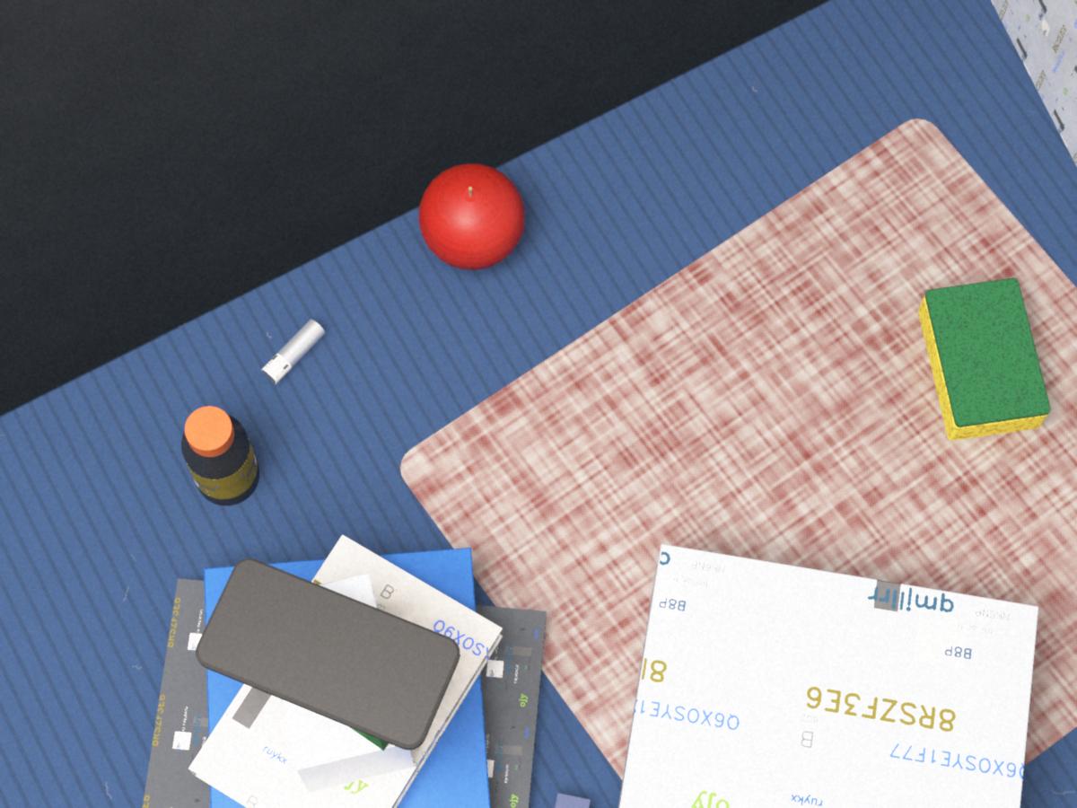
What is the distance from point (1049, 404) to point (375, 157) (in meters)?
0.65

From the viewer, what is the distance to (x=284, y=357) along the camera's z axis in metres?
1.47

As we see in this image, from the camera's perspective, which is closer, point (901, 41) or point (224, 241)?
point (901, 41)

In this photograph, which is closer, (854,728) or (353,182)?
(854,728)

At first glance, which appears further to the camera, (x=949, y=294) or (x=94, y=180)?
(x=94, y=180)

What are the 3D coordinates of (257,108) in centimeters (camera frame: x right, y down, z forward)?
(-21.8, -22.9, 164.7)

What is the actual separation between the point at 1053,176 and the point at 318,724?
0.67m

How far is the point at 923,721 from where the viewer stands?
1.31 m

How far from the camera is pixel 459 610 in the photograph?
135.3 centimetres

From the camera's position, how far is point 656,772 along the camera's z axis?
4.259ft

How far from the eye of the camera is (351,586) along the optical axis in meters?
1.28

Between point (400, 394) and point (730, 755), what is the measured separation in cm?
35.1

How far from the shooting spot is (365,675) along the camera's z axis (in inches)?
47.60

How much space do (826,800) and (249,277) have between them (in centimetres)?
82.1

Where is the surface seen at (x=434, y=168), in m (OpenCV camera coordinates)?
(-0.092, -0.210, 1.898)

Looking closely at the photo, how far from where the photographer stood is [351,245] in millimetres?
1513

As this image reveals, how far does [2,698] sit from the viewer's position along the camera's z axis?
4.584 feet
